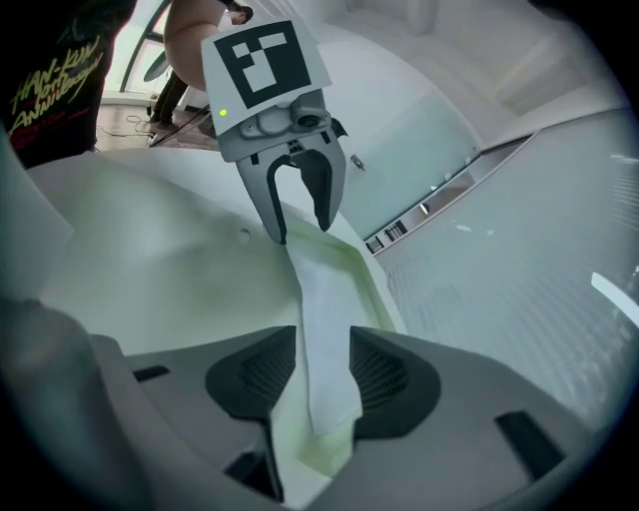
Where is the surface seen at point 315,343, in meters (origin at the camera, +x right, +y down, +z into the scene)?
(-0.006, 0.115, 0.163)

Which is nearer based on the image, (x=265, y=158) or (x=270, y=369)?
(x=270, y=369)

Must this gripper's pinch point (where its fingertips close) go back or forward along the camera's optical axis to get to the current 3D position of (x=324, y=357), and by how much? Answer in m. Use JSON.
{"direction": "forward", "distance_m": 0.053}

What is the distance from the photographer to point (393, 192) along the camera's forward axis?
135.0 centimetres

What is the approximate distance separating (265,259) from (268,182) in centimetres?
9.5

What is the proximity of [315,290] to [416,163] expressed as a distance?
160.7 centimetres

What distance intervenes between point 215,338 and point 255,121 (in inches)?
7.37

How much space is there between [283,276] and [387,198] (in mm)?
1508

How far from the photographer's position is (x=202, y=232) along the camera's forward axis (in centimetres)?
14.1

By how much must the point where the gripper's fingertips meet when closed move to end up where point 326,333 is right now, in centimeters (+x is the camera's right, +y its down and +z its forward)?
(1.6, 6.0, 7.6)

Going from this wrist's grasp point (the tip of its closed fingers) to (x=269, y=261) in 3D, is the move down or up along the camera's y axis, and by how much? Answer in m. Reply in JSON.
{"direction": "up", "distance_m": 0.036}

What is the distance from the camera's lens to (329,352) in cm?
16.8

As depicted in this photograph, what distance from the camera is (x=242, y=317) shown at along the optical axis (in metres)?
0.132

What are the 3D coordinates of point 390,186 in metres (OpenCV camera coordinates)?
(0.701, -0.617, 1.340)

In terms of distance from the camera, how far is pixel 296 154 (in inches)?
5.26

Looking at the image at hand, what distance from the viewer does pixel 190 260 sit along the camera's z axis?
0.116m

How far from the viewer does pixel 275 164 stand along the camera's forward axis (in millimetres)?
128

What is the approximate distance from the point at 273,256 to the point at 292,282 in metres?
0.043

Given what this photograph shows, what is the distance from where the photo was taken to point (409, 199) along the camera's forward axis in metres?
1.323

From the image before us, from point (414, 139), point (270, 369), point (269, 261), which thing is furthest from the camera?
point (414, 139)

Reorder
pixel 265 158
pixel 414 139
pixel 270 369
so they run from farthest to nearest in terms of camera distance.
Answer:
1. pixel 414 139
2. pixel 265 158
3. pixel 270 369

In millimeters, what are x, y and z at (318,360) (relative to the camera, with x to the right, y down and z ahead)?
(-2, 133, 153)

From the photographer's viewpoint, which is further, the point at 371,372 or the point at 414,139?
the point at 414,139

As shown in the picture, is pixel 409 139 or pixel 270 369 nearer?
pixel 270 369

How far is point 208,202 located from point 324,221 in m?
0.158

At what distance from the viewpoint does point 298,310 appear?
0.575ft

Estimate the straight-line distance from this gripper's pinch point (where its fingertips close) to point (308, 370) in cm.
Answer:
9.3
